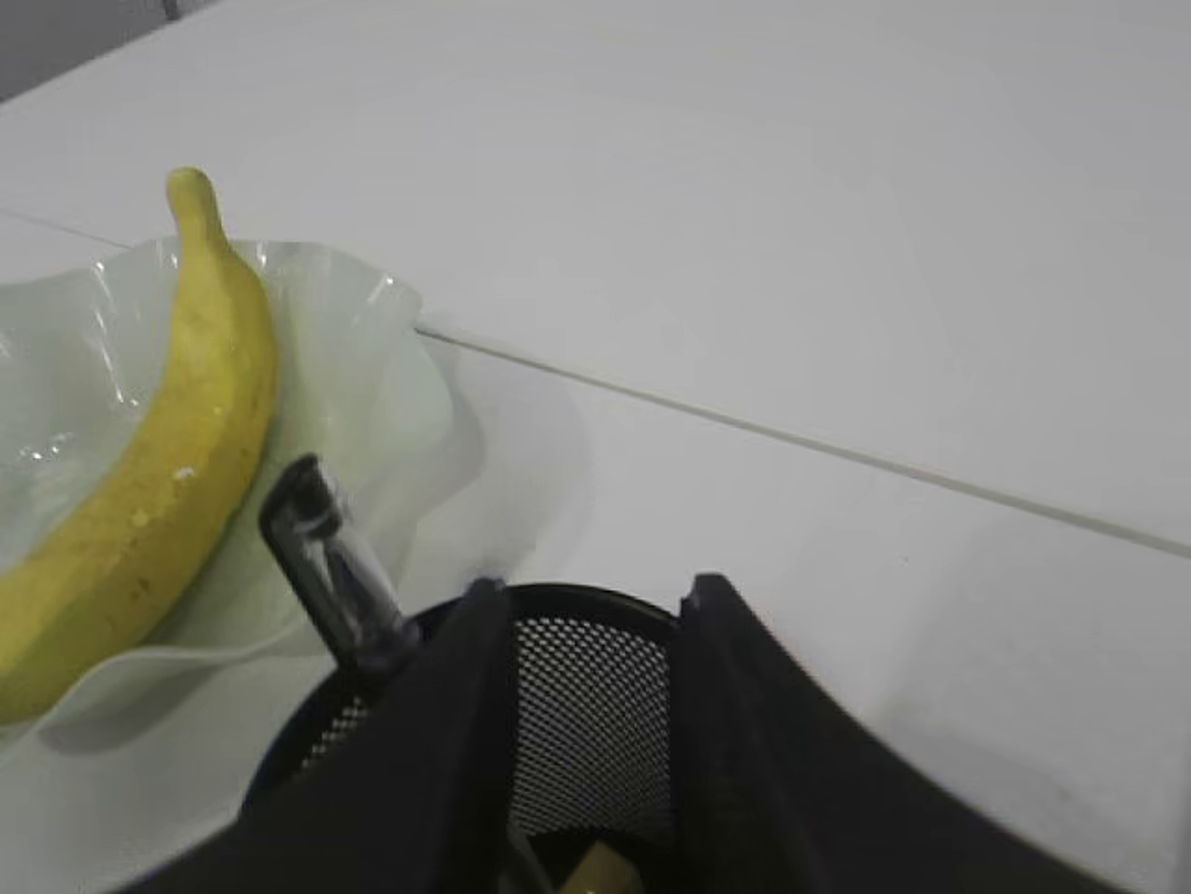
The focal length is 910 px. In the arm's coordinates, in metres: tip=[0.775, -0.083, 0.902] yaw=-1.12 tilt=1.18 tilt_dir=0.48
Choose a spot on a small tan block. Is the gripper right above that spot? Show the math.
Small tan block: at (607, 865)
Spot straight below the gripper: (630, 878)
Gap right in the image ≈ -0.005 m
Gap up in the image ≈ 0.004 m
Image right, in the arm's axes = (cos(yaw), sin(yaw)) = (cos(-1.12), sin(-1.12)) = (0.436, -0.900)
Image up, in the arm's axes = (-sin(yaw), cos(yaw)) = (0.900, 0.436)
Move = gap right × image right + gap up × image up = -0.005 × (0.436, -0.900) + 0.004 × (0.900, 0.436) = (0.001, 0.006) m
New position = tip + move = (0.775, -0.083) + (0.001, 0.006) = (0.776, -0.077) m
Length of the move = √(0.001² + 0.006²) = 0.006 m
Lined up (within 0.02 m)? 0.006 < 0.02, so yes
